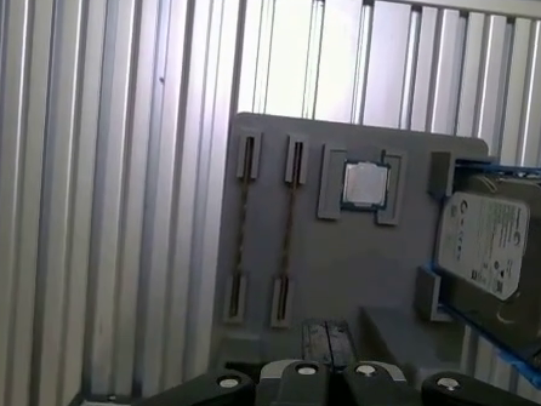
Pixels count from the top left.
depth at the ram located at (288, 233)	0.373 meters.
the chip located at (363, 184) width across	0.034 meters.
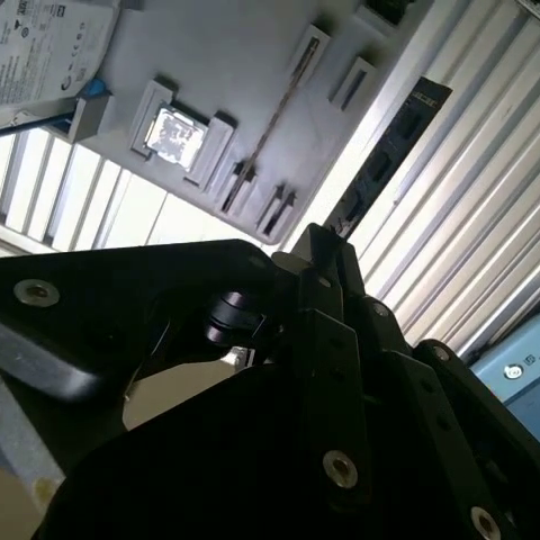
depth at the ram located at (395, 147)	0.142 meters.
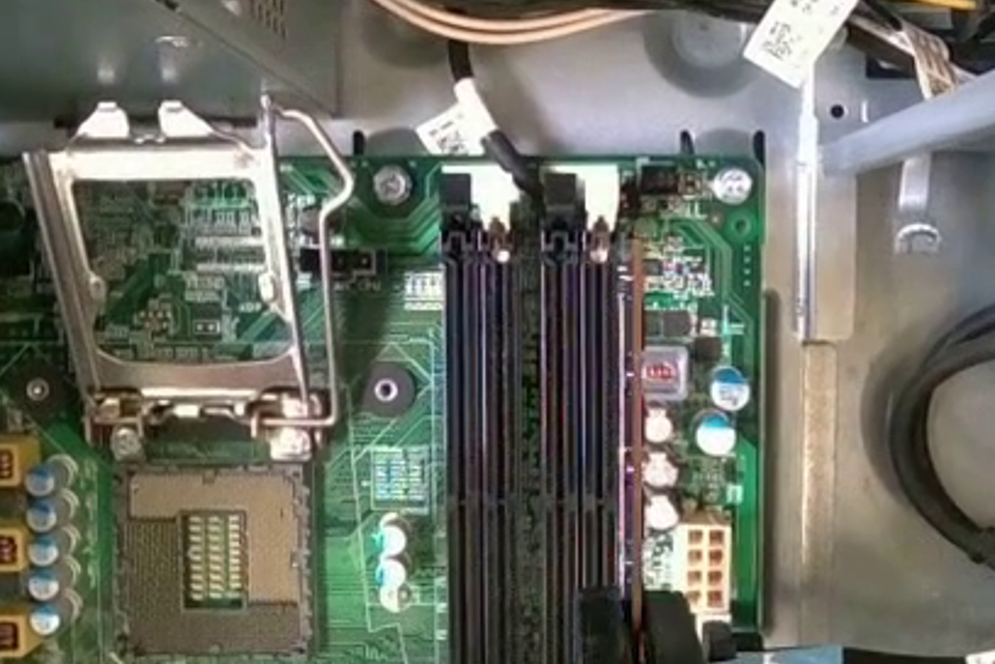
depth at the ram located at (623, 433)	0.201 meters.
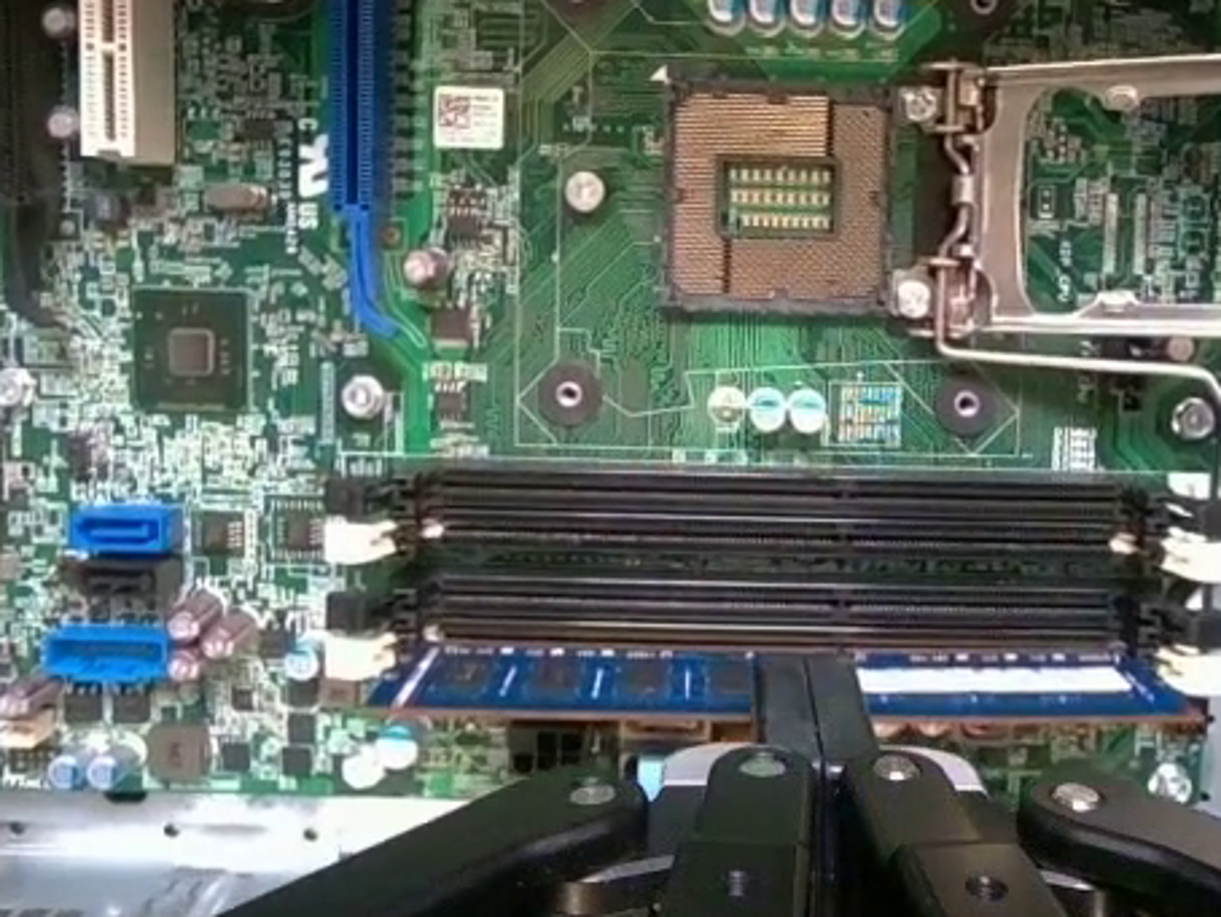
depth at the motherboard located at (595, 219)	0.198 meters.
